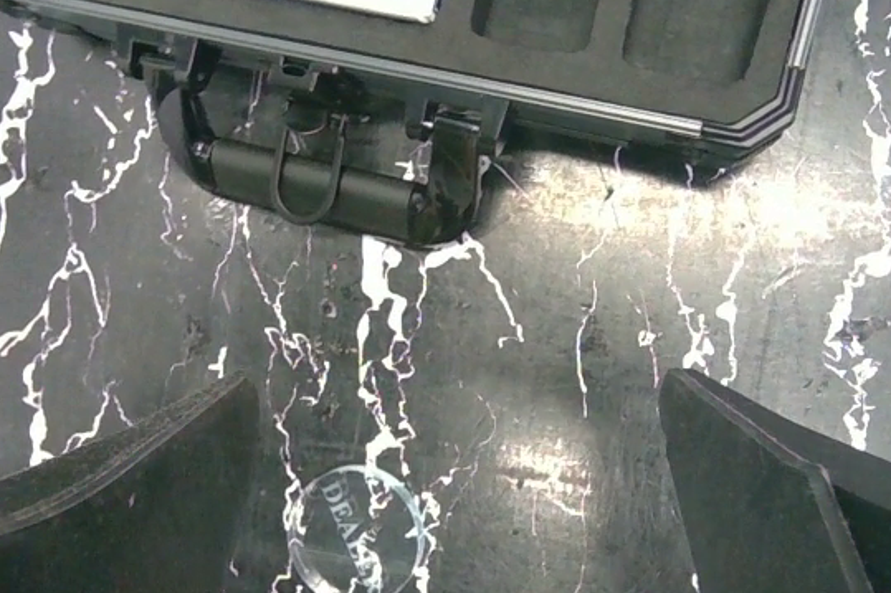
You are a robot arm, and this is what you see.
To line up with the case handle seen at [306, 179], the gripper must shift left.
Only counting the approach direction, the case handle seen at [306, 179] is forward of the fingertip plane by 13 centimetres.
